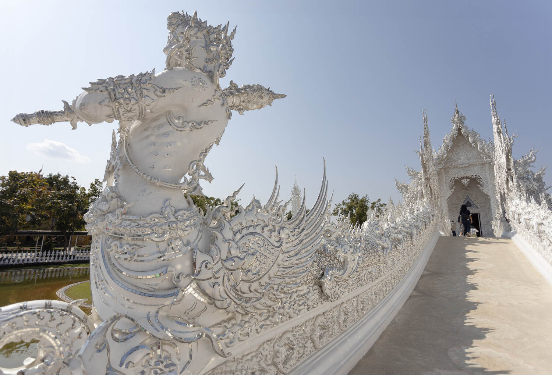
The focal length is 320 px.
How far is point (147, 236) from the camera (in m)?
2.129
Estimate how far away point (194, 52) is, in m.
2.620
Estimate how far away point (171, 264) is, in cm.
215.0
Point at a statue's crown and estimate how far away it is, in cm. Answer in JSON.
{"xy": [210, 45], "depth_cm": 268.5}
